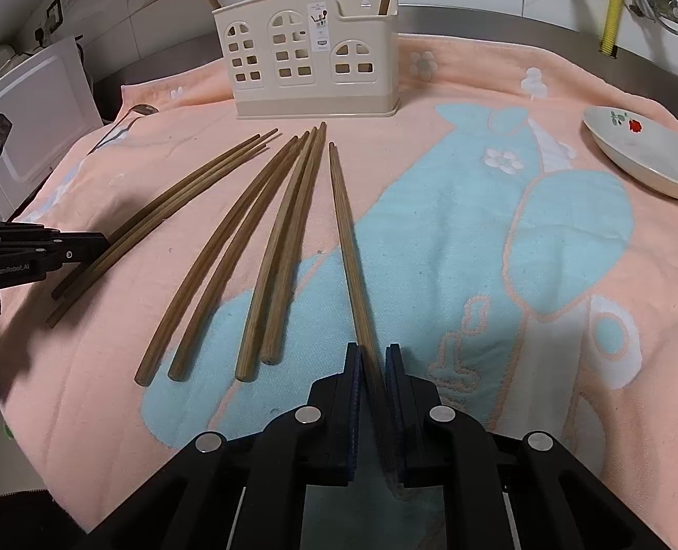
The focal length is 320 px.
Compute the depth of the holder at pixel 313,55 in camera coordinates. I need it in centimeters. ~26 centimetres
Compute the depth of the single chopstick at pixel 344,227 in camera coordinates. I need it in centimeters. ~18 centimetres
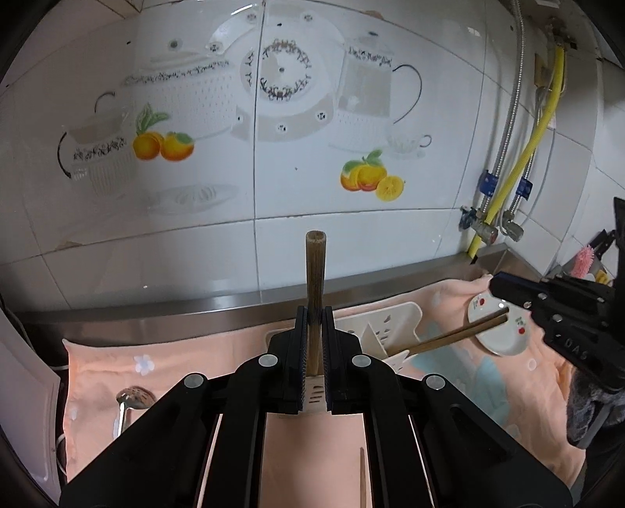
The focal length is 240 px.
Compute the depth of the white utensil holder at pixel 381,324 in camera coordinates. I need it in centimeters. ~30 centimetres
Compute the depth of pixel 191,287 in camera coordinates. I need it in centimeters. ~29 centimetres
